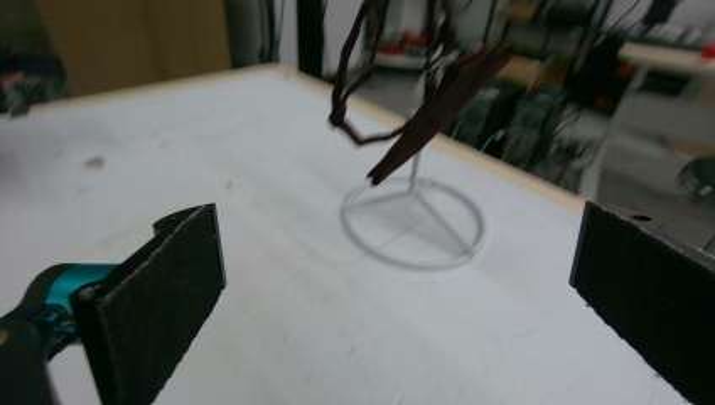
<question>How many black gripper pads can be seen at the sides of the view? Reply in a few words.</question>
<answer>Two black pads</answer>
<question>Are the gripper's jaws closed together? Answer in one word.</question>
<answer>No</answer>
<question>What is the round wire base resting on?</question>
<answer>The round wire base is on the white tabletop.</answer>
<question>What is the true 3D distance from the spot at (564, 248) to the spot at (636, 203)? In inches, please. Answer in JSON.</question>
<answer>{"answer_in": 65.4}</answer>
